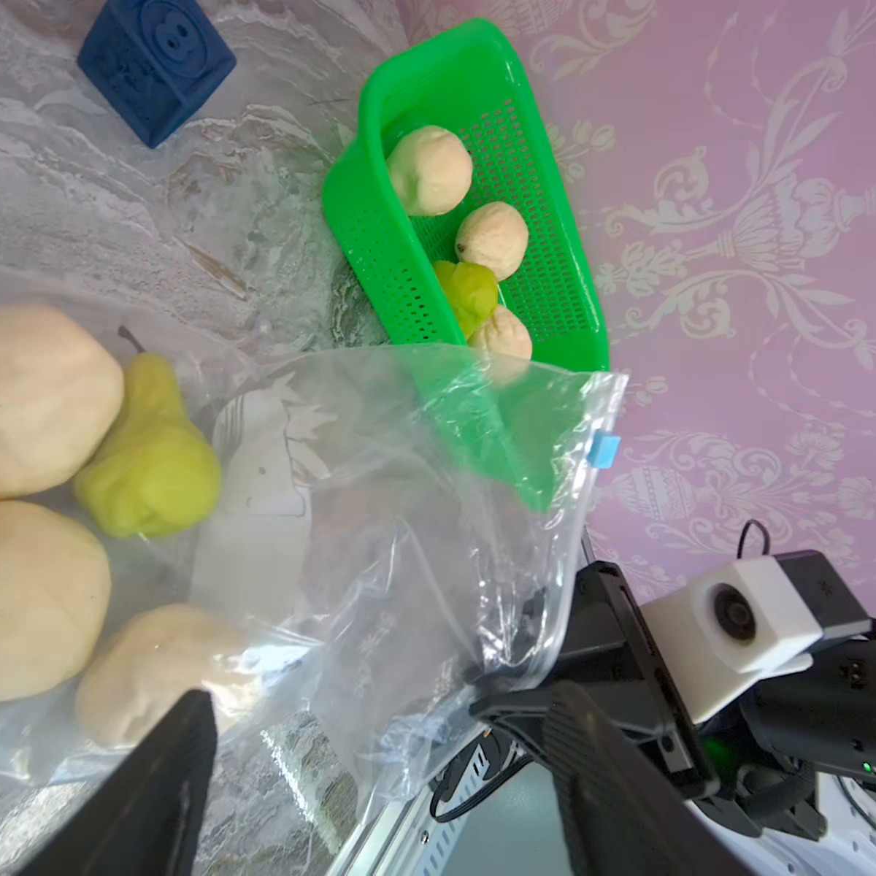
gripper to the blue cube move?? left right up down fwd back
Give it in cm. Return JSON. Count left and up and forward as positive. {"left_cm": 12.1, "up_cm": 13.5, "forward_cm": 25.8}
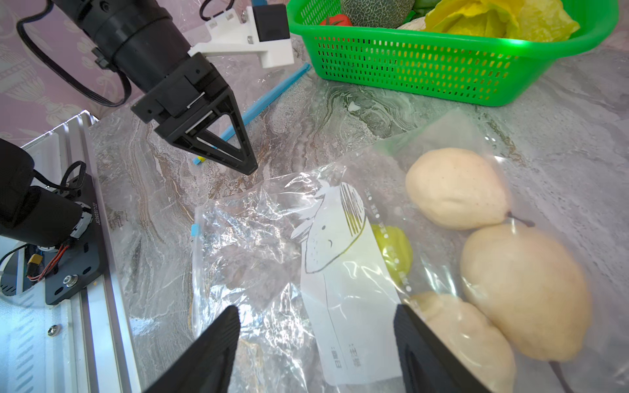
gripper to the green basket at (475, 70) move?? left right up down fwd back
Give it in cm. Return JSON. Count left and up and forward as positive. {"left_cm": -18.7, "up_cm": 9.3, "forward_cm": 23.3}
